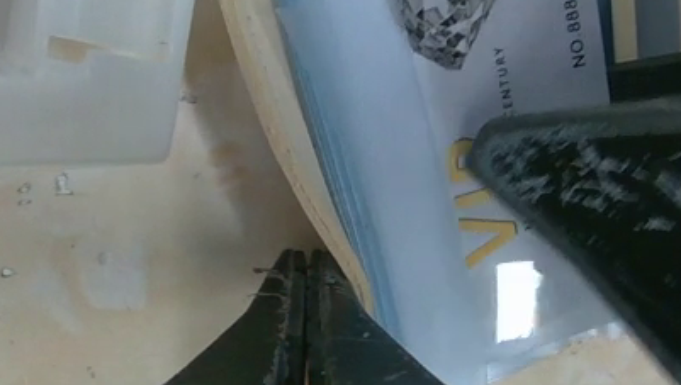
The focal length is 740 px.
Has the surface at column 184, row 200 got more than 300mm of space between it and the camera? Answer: No.
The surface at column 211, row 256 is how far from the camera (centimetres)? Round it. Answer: 15cm.
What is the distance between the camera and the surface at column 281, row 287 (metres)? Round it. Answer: 0.13m.
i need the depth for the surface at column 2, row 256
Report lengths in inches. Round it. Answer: 5in.
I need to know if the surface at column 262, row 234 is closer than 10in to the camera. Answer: Yes.
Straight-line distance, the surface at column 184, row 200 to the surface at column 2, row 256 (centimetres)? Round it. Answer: 3cm.
